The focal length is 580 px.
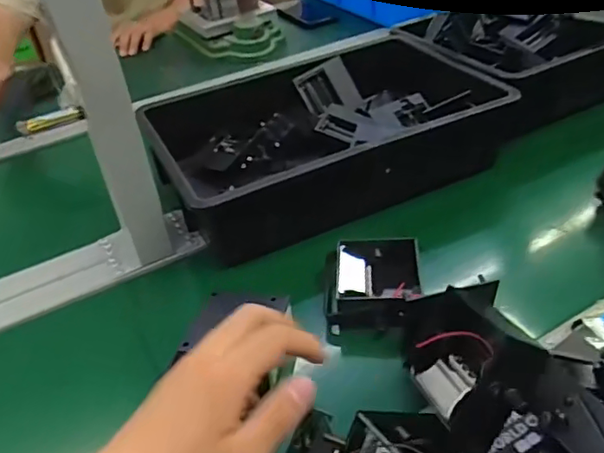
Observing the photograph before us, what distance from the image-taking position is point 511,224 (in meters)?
0.67

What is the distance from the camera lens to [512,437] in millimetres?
446

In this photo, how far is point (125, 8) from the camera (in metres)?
1.34

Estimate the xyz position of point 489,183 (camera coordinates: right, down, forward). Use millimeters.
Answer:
(237, -54, 734)

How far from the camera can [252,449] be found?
317 mm

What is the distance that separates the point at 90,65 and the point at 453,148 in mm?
418

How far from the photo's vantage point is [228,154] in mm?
788

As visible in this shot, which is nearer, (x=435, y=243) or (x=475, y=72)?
(x=435, y=243)

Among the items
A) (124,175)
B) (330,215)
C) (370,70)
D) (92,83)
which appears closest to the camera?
(92,83)

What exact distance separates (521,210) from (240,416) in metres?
0.48

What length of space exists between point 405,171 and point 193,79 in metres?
0.59

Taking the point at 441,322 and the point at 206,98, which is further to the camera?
the point at 206,98

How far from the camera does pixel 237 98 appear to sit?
2.755 feet

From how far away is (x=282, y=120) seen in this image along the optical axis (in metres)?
0.81

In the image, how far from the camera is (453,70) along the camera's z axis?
792 mm

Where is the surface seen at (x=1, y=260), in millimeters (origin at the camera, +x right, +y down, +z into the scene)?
(-503, 57, 973)

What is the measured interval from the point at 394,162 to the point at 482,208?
127 mm

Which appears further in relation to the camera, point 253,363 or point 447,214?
point 447,214

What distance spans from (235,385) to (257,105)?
0.57 meters

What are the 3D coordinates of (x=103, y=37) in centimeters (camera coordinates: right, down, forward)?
(-17.7, -16.9, 51.9)

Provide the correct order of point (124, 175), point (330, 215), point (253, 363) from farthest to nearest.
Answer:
point (330, 215), point (124, 175), point (253, 363)

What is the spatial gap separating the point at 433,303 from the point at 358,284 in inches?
3.98

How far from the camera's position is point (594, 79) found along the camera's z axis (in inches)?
31.85
